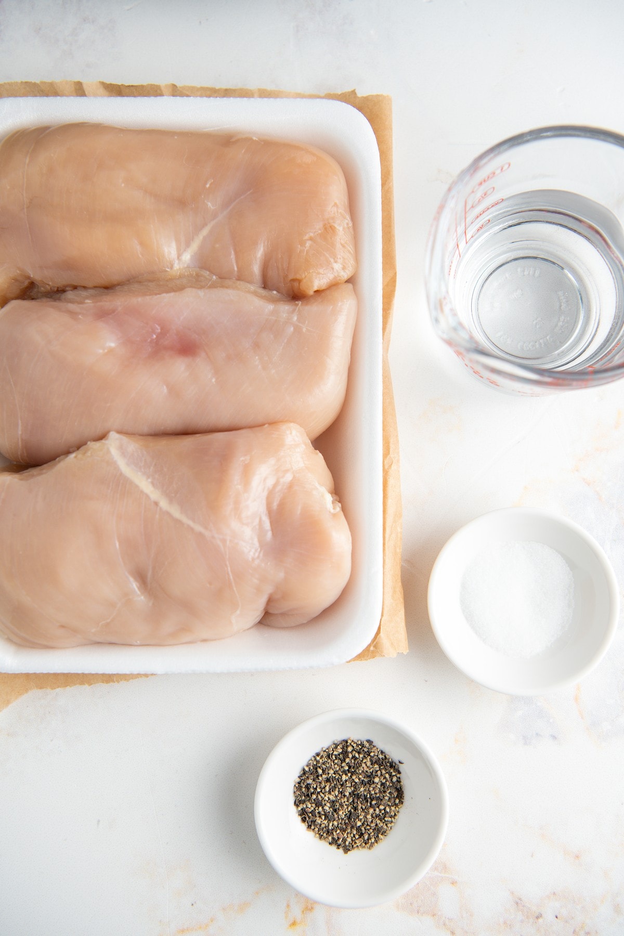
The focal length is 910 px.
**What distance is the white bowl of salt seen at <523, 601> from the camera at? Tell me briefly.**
The white bowl of salt seen at <523, 601> appears at a camera distance of 381 millimeters.

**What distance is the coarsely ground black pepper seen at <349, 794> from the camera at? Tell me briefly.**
The coarsely ground black pepper seen at <349, 794> appears at a camera distance of 376 millimeters.

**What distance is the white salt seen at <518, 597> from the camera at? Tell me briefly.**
The white salt seen at <518, 597> appears at a camera distance of 381 millimeters.

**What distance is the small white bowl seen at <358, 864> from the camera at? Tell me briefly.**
The small white bowl seen at <358, 864> appears at a camera distance of 374 millimeters.

